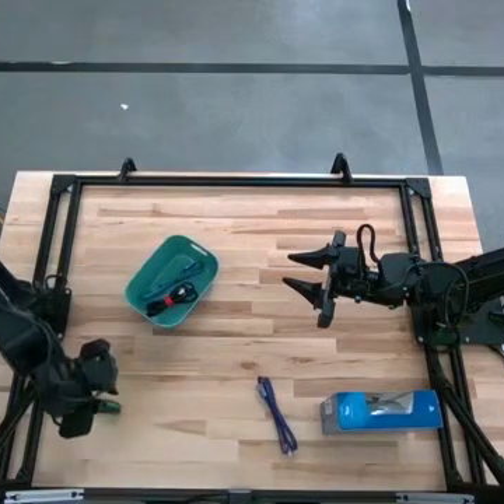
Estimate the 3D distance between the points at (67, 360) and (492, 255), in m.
0.743
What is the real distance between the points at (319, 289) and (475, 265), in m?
0.261
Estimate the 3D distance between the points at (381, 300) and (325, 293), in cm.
9.8
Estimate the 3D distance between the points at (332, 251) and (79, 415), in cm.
53.6
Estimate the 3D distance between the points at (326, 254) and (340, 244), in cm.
3.3
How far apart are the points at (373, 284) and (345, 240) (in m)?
0.100
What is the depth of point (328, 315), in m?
0.741
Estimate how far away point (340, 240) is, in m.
0.819
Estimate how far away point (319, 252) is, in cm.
82.0
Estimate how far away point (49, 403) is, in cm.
69.0
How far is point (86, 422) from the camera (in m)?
0.771
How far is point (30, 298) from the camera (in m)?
0.879
